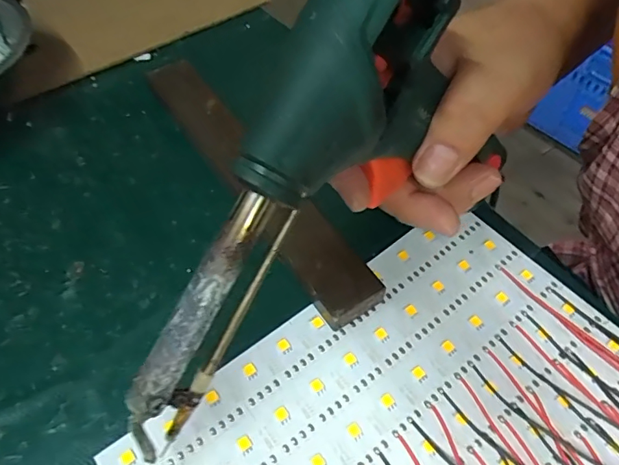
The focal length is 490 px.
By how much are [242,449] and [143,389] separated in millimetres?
59

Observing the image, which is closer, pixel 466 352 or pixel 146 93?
pixel 466 352

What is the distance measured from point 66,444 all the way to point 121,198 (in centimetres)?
13.1

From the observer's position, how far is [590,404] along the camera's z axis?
20.8cm

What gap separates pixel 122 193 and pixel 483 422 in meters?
0.218

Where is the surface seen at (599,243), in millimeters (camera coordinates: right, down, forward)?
(172, 6, 288)

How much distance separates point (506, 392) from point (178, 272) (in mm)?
163

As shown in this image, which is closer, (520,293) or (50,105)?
(520,293)

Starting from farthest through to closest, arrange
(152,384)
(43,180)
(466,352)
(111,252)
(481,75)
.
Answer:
(43,180) → (111,252) → (466,352) → (481,75) → (152,384)

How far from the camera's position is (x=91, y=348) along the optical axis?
0.220 metres

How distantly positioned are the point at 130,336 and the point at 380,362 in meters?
0.115

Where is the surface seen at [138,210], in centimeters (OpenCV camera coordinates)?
(-9.5, -1.2, 26.9)

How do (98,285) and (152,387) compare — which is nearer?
(152,387)

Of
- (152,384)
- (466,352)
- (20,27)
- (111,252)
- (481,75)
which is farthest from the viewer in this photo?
(20,27)

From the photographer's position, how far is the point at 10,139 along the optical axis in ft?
0.966

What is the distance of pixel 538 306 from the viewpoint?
0.767 ft

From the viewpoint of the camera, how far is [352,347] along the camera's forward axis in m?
0.223

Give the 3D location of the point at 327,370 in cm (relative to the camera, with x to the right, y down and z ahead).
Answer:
(0.8, 6.1, 21.6)

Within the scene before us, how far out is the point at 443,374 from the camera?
21.6 centimetres

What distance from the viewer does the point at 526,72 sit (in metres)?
0.185

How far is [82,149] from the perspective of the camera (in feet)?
0.956

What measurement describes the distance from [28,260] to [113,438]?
0.107 m

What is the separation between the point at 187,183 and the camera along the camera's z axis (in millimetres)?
276
